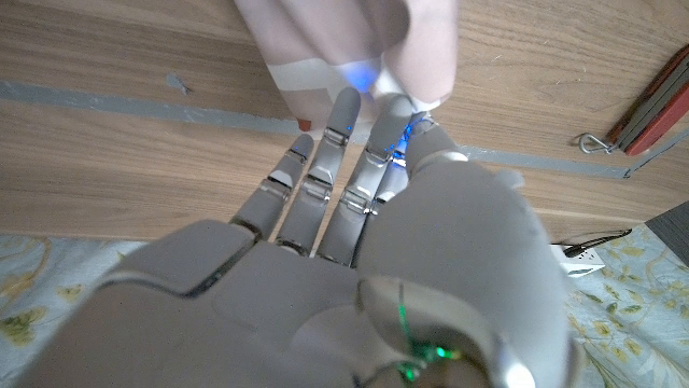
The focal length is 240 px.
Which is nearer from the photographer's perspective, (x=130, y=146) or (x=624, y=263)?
(x=130, y=146)

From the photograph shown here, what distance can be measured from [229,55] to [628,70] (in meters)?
0.387

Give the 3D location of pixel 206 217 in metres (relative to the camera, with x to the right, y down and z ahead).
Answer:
(-0.222, 0.021, 0.372)

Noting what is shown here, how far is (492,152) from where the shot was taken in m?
0.314

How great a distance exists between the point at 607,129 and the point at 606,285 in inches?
18.38

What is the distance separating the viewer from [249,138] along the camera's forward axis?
0.270 metres

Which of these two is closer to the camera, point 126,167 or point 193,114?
point 193,114

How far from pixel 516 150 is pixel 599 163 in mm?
146

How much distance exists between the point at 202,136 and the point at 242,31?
118mm

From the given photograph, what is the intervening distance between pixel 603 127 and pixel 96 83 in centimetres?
54.8

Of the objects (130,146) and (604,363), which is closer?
(130,146)

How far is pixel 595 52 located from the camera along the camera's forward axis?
22.6 cm

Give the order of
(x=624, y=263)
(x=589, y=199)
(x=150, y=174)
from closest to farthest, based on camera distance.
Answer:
(x=150, y=174) < (x=589, y=199) < (x=624, y=263)

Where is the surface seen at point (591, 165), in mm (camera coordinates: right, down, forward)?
(353, -50, 348)

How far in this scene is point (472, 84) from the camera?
0.242m

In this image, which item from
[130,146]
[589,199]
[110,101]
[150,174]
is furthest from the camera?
[589,199]

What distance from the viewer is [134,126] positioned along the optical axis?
0.817 feet

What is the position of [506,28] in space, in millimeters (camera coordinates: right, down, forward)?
(136, -138, 206)

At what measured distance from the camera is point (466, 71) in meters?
0.231

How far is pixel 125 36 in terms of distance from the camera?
0.190m

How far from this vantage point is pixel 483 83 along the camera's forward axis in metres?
0.242

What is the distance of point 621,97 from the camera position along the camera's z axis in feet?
0.870

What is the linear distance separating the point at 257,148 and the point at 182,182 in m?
0.120
